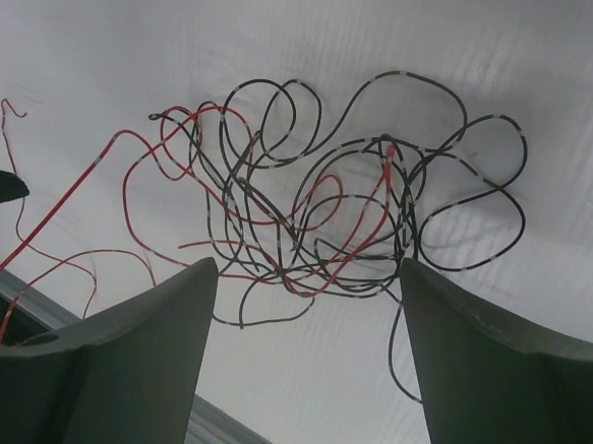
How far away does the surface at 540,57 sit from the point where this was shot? approximately 15.2 cm
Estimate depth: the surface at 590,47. approximately 14.4 cm
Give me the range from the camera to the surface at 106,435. approximately 7.1 cm
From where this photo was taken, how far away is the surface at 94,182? approximately 31.0 cm
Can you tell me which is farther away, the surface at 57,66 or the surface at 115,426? the surface at 57,66
